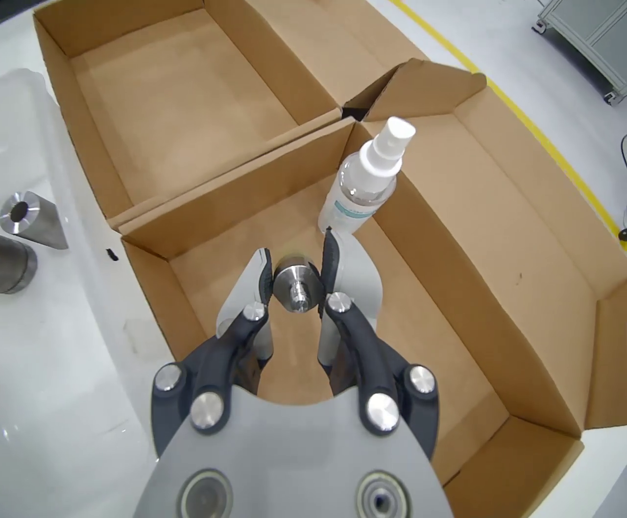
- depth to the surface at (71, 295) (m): 0.214
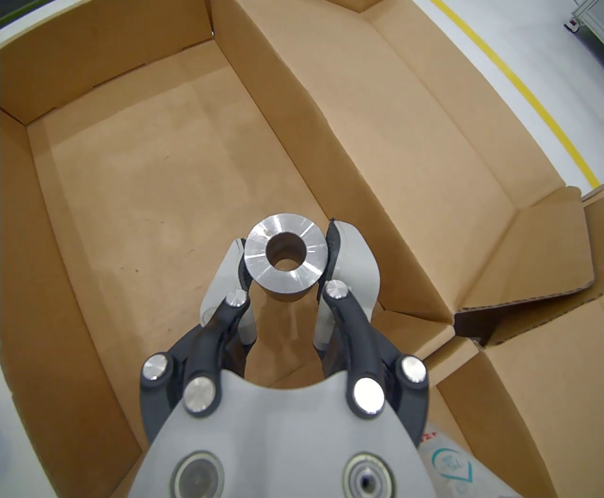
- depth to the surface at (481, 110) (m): 0.231
